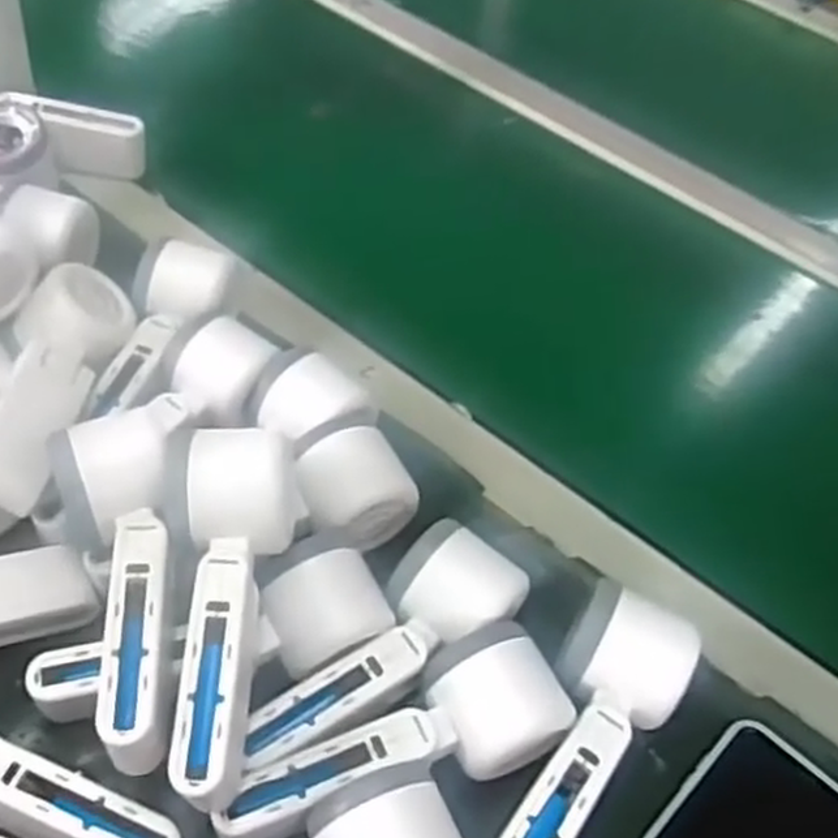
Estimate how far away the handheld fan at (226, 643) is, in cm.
42.5
